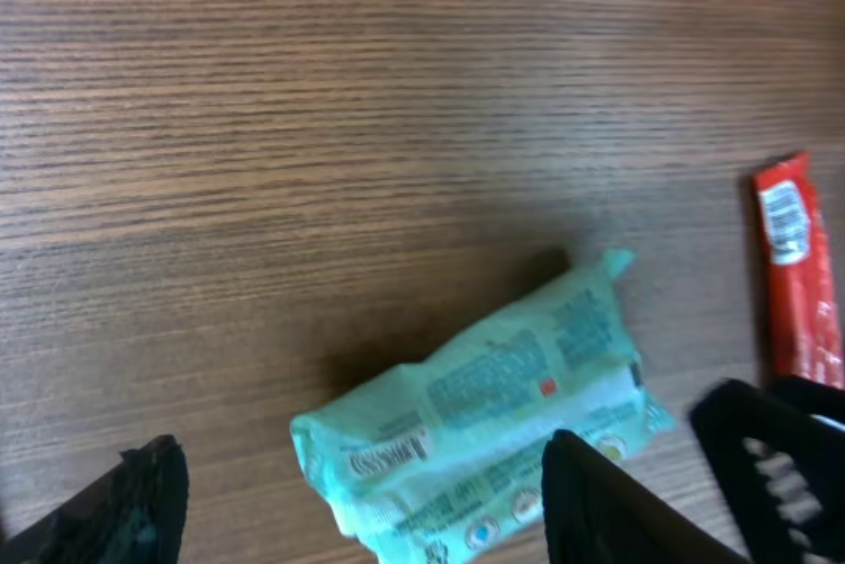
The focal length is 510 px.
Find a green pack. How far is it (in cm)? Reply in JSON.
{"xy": [418, 451], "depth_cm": 16.2}
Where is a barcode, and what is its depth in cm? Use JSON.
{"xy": [787, 220], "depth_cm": 20.4}
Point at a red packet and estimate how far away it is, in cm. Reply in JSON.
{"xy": [797, 249], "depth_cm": 20.7}
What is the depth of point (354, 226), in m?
0.164
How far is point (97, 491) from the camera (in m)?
0.069
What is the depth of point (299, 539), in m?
0.187
